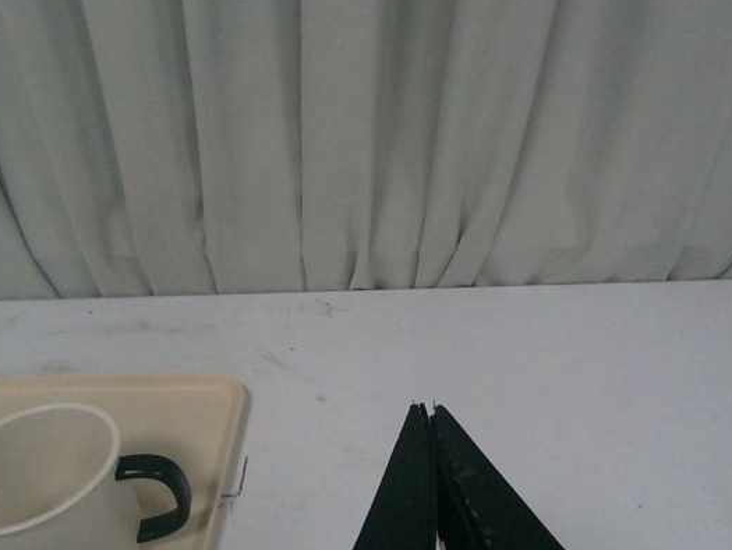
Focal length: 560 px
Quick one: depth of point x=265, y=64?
It's about 469 millimeters away.
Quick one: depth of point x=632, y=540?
It's about 363 millimeters away.
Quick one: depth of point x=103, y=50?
It's about 449 millimeters away.
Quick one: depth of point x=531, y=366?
It's about 519 millimeters away.
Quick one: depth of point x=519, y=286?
It's about 639 millimeters away.
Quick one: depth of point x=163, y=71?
It's about 465 millimeters away.
